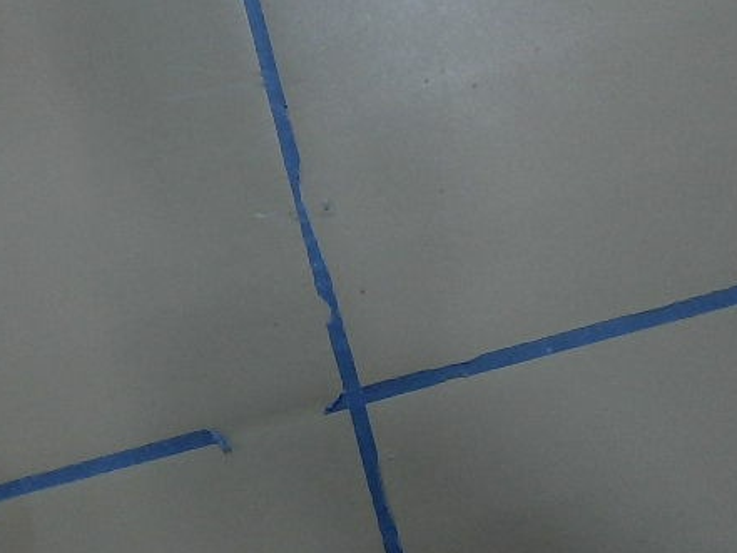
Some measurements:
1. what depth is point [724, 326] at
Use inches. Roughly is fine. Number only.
17
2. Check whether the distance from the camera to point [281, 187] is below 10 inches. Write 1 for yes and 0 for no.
0
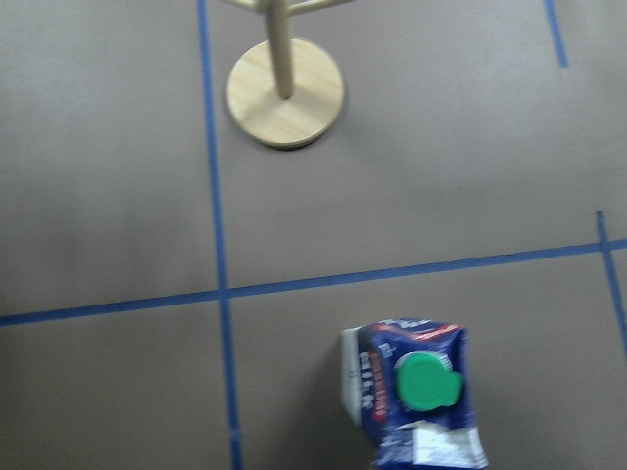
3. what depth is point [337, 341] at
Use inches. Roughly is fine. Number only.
18
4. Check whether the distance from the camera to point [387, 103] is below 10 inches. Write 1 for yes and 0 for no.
0
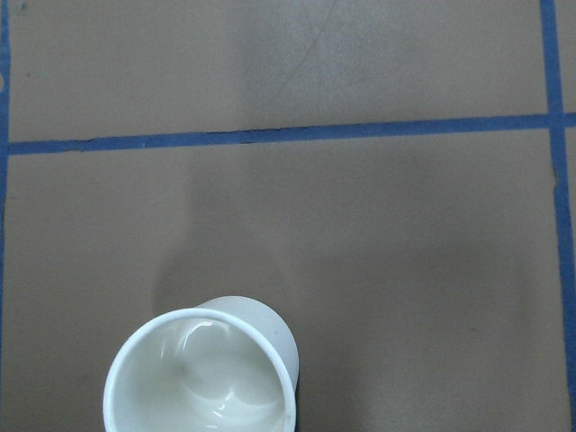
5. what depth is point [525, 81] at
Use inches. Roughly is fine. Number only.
11
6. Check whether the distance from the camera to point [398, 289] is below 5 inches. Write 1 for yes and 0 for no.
0
